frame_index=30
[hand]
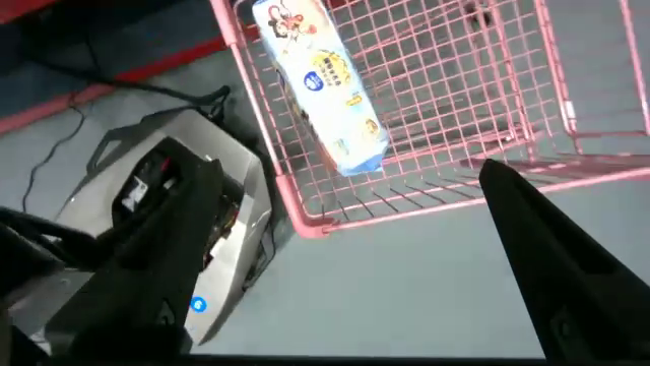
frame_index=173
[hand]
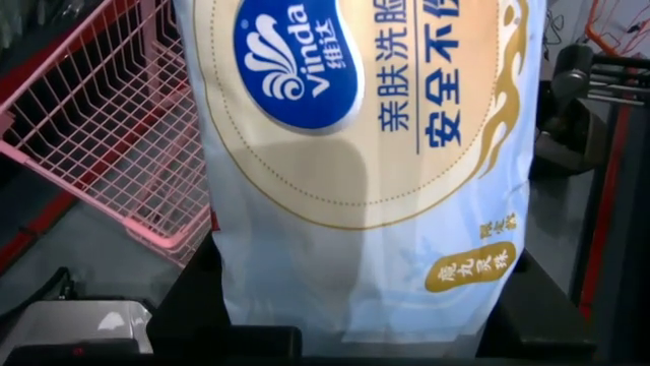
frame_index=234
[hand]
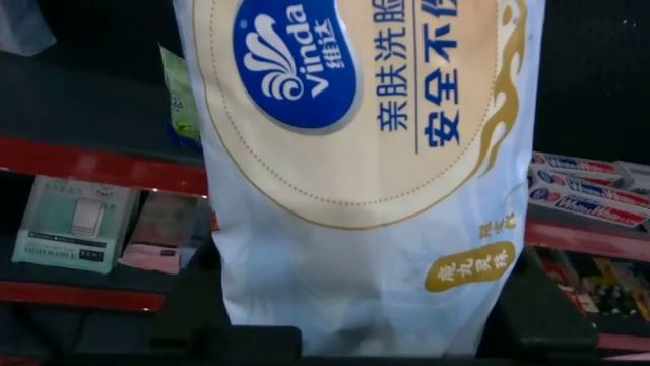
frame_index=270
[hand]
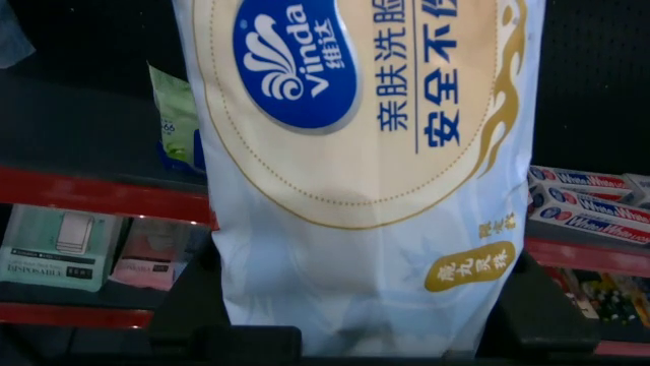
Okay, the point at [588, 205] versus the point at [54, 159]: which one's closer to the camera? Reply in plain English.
the point at [54, 159]
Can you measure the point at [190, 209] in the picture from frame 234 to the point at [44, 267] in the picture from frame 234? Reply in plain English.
I'd say 28.8 centimeters.
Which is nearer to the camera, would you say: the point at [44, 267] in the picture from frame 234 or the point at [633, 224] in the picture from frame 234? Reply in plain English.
The point at [633, 224] in the picture from frame 234, it seems.
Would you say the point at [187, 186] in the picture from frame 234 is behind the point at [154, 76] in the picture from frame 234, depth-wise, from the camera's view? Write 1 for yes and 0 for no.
0
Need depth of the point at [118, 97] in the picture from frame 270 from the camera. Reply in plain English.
The point at [118, 97] in the picture from frame 270 sits about 41.7 centimeters away.
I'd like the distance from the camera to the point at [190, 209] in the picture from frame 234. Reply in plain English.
The point at [190, 209] in the picture from frame 234 sits about 77.9 centimeters away.
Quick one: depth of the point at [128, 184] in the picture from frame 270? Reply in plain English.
Roughly 33.8 centimeters from the viewpoint.
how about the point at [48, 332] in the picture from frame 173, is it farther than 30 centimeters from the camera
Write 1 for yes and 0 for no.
1
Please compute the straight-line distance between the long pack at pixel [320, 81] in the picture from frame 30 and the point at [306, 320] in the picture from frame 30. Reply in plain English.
85.8 centimeters
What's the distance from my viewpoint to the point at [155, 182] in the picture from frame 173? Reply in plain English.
Close to 114.2 centimeters.
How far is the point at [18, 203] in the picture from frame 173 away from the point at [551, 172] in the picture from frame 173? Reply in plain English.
Approximately 178.6 centimeters.
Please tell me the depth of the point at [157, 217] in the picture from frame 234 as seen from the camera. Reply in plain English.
74.7 centimeters, roughly.
